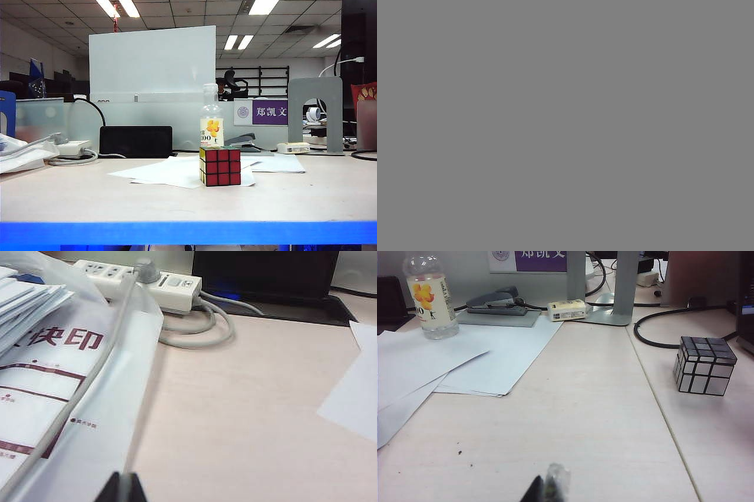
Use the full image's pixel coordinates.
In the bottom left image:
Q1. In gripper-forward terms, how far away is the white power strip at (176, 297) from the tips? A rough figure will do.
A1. It's 40 cm.

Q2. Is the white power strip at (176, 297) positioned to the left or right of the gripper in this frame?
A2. Going by the photo, right.

